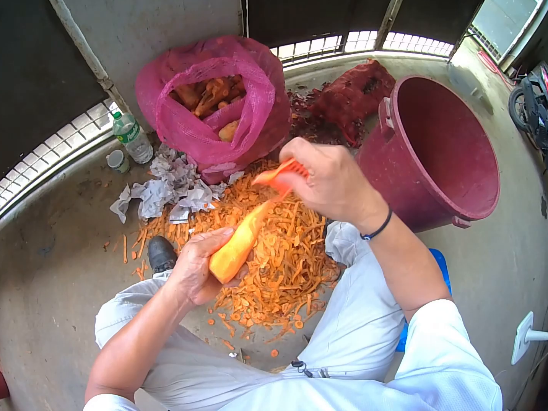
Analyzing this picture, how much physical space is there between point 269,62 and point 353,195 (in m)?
0.580

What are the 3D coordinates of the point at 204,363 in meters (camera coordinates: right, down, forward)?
(-0.128, 0.309, 0.366)

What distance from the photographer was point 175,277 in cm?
28.5

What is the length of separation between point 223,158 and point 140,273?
1.886 ft

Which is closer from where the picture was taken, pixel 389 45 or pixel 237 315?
pixel 237 315

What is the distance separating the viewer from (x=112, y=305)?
1.086 ft

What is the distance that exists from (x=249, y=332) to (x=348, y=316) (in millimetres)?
531

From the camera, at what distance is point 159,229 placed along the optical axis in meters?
0.860

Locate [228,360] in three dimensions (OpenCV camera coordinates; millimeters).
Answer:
(-92, 336, 423)

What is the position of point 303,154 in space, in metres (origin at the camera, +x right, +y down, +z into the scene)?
(0.033, -0.057, 0.256)

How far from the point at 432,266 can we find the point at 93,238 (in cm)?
118.9

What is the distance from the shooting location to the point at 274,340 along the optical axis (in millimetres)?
782

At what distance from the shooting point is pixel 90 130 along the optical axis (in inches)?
36.56

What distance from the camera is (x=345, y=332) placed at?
0.372m

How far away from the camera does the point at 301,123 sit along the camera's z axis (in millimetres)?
1048

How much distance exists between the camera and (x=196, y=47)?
621 millimetres

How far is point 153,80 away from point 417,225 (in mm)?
858

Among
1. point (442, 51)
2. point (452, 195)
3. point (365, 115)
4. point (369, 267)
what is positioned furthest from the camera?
point (442, 51)

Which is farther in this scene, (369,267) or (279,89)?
(279,89)

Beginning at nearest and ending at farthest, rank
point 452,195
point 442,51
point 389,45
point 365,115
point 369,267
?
1. point 369,267
2. point 452,195
3. point 365,115
4. point 389,45
5. point 442,51

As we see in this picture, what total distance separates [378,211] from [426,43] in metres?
2.024

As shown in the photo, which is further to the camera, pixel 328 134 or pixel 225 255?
pixel 328 134

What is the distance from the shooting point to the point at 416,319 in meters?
0.270
